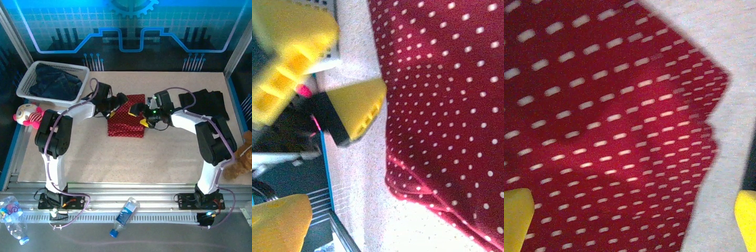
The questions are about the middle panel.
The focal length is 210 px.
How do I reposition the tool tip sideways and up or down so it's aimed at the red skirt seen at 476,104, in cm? Right 4.7 centimetres and up 2.2 centimetres.
